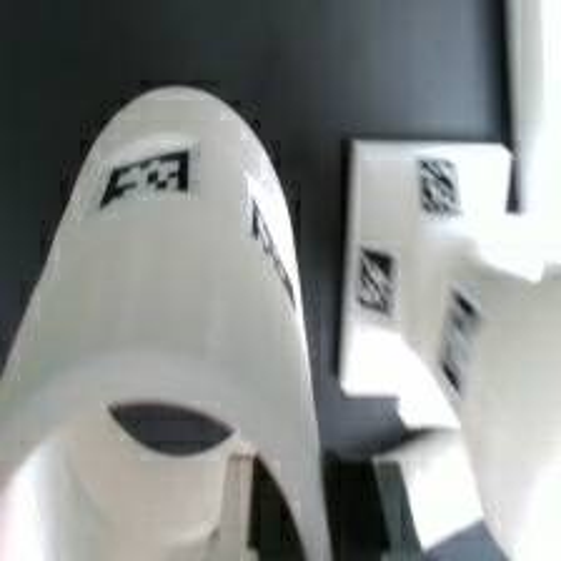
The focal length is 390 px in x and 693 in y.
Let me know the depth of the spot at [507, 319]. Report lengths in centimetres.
12.9 cm

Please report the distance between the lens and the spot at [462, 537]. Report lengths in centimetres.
27.0 cm

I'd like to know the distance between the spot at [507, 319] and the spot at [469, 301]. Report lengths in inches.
1.0 in

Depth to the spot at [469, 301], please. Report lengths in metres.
0.155 m

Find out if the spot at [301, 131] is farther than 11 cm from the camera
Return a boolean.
True

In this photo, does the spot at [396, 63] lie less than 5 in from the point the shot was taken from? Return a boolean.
False

